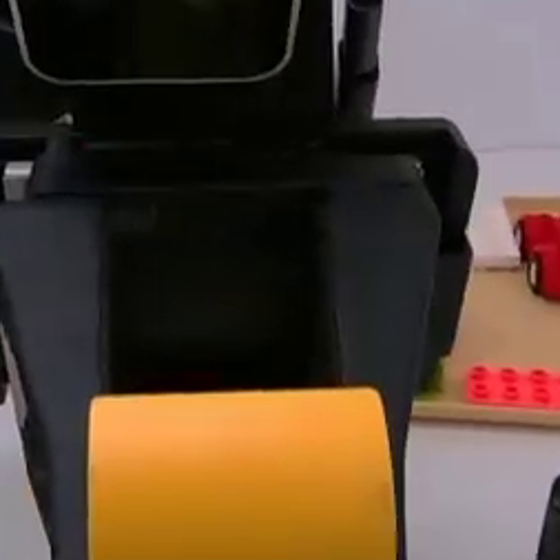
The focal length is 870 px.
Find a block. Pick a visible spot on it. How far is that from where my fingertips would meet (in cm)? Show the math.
Where the fingertips would meet: at (192, 528), depth ≈ 9.5 cm
Block: at (244, 534), depth ≈ 8.6 cm
Ahead = object depth − fingertip depth = 8.6 − 9.5 = -0.9 cm
Right of the fingertips ≈ 0.5 cm
Down from the fingertips ≈ -0.3 cm
Total distance = √(ahead² + right² + down²) = √((-0.9)² + 0.5² + (-0.3)²) = 1.1 cm
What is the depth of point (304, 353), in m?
0.170
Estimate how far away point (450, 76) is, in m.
0.776
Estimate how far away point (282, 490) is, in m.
0.087
